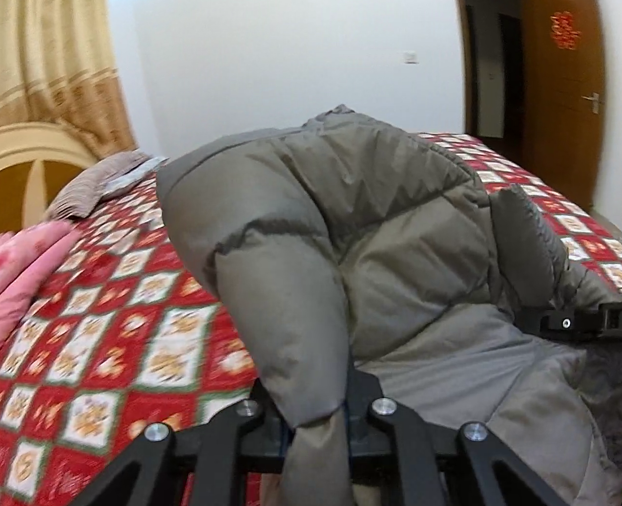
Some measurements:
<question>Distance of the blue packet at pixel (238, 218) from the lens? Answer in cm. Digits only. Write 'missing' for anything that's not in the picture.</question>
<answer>missing</answer>
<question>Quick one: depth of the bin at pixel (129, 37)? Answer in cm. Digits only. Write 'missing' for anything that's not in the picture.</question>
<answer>missing</answer>
